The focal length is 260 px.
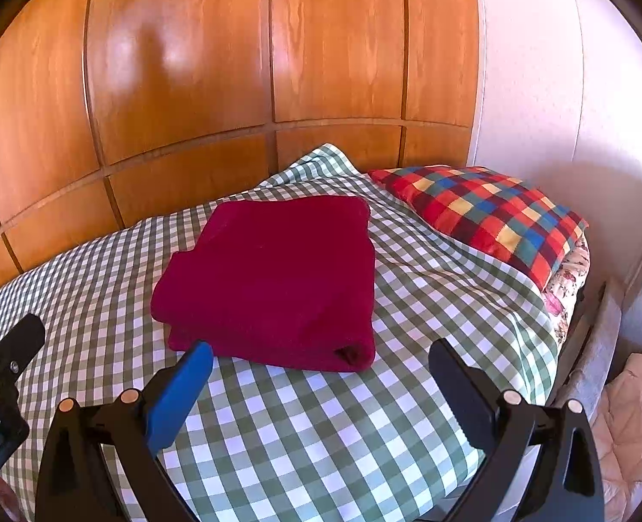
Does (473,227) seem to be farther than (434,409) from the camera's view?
Yes

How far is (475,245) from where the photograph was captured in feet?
1.172

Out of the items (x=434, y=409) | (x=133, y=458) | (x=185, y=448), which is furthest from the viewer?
(x=434, y=409)

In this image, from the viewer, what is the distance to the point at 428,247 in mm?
393

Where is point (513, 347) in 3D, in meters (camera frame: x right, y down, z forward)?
(0.209, 0.091, 0.220)

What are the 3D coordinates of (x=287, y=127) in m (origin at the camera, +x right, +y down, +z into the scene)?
(-0.079, -0.321, 0.575)

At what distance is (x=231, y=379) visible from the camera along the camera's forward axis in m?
0.213

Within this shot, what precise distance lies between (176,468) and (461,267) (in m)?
0.426

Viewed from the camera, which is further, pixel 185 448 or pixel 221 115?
pixel 221 115

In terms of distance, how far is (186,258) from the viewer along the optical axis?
23.4 centimetres

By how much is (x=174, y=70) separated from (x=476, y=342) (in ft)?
2.258

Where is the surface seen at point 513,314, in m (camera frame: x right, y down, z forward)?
(0.241, 0.065, 0.262)

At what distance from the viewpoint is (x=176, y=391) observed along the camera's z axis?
0.074 meters

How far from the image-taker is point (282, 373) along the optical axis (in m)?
0.221

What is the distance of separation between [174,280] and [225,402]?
0.386 feet

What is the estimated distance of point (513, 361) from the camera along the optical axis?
208 millimetres

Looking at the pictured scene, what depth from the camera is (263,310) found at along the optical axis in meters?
0.213

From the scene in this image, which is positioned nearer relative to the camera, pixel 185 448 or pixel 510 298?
pixel 185 448

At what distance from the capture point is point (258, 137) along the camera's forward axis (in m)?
0.558

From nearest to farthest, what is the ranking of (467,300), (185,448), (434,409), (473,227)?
(185,448), (434,409), (467,300), (473,227)

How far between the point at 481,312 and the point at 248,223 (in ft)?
0.993

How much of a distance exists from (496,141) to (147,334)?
4.137ft

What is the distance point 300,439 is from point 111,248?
463mm
